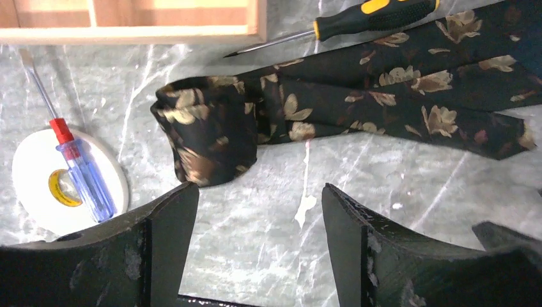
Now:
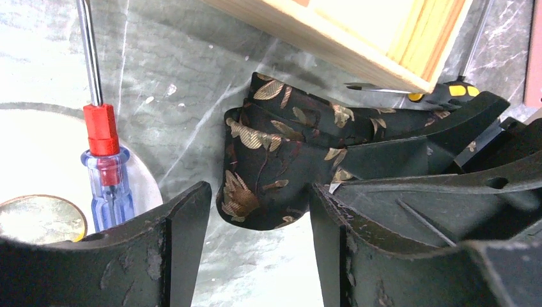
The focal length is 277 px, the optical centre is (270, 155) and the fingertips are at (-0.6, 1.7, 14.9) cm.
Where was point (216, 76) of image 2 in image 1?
[123, 85]
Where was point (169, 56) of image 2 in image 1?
[95, 83]
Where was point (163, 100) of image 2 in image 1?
[101, 109]
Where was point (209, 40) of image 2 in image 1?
[111, 65]
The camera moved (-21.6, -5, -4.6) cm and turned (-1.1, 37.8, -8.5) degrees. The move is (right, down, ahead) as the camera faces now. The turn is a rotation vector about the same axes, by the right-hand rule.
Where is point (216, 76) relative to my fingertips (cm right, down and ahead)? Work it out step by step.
Match in image 1: (123, 85)
Lens distortion: small
Corrected for the turn = (123, 85) rotated by (1.1, -37.8, 8.5) degrees = (-308, -70)
Parallax in x = -308 - 216 = -524 px
Pixels from centre = -308 - 270 = -578 px
Depth = (focal length * move right - pixels from centre * move ahead) / parallax = (277 * (-21.6) - (-578) * (-4.6)) / (-524) = (-5983.2 - 2658.8) / (-524) = -8642 / (-524) = 16.5 cm
Right of the camera = (x - centre x) * depth / focal length = (216 - 270) * 16.5 / 277 = -3.2 cm
Down from the camera = (y - centre y) * depth / focal length = (76 - 155) * 16.5 / 277 = -4.7 cm
From the fingertips = (right, down, depth) - fingertips = (-3.2, -4.7, 16.5) - (-0.6, 1.7, 14.9) = (-2.6, -6.4, 1.6) cm
Between the fingers? no
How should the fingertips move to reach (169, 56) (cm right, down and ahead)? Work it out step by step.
Match in image 1: (95, 83)
Lens distortion: small
Corrected for the turn = (95, 83) rotated by (1.1, -37.8, 8.5) degrees = (-447, -118)
Parallax in x = -447 - 169 = -616 px
Pixels from centre = -447 - 270 = -717 px
Depth = (focal length * move right - pixels from centre * move ahead) / parallax = (277 * (-21.6) - (-717) * (-4.6)) / (-616) = (-5983.2 - 3298.2) / (-616) = -9281.4 / (-616) = 15.1 cm
Right of the camera = (x - centre x) * depth / focal length = (169 - 270) * 15.1 / 277 = -5.5 cm
Down from the camera = (y - centre y) * depth / focal length = (56 - 155) * 15.1 / 277 = -5.4 cm
From the fingertips = (right, down, depth) - fingertips = (-5.5, -5.4, 15.1) - (-0.6, 1.7, 14.9) = (-4.9, -7.1, 0.2) cm
Between the fingers? no
